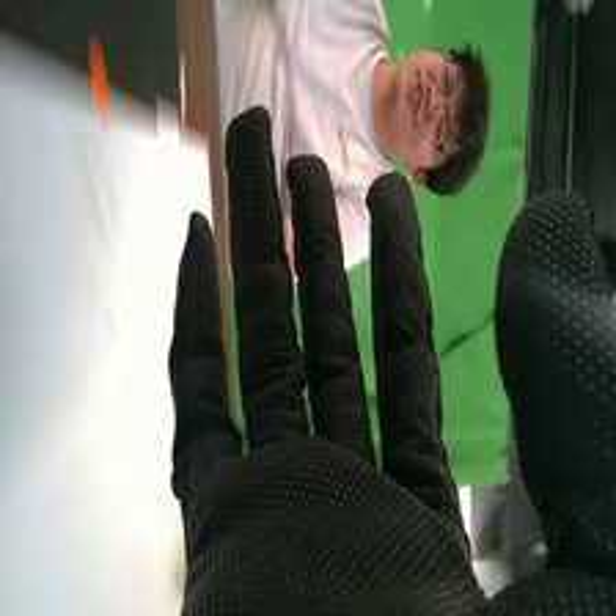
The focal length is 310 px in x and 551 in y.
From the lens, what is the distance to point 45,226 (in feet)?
0.535

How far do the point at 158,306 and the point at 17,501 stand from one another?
134mm

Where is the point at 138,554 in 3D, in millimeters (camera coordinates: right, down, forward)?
(-133, 108, 239)

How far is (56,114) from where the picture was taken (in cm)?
17.0

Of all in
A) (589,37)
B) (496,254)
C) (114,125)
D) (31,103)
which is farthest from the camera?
(589,37)

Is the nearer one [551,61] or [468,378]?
[468,378]

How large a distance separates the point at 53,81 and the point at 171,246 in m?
0.132

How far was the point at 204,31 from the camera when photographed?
38.7cm

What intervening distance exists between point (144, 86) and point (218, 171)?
0.167 metres

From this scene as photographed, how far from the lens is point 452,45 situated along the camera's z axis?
1407mm

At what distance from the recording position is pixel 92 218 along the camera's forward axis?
0.195 m

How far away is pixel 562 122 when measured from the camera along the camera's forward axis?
287.2 centimetres

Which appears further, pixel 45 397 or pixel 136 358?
pixel 136 358

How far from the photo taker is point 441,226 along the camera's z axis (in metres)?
1.414

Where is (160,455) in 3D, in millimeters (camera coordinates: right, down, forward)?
(-132, 74, 272)

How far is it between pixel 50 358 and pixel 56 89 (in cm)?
8.4

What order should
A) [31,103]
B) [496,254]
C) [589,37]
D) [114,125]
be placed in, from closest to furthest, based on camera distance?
[31,103]
[114,125]
[496,254]
[589,37]

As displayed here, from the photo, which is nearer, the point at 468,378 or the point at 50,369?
the point at 50,369

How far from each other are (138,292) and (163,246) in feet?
0.149

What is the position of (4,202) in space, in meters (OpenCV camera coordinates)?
(-0.142, -0.027, 0.142)

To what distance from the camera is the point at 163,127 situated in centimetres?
28.1

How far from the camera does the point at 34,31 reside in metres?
0.158

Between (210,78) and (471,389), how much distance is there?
140.3cm
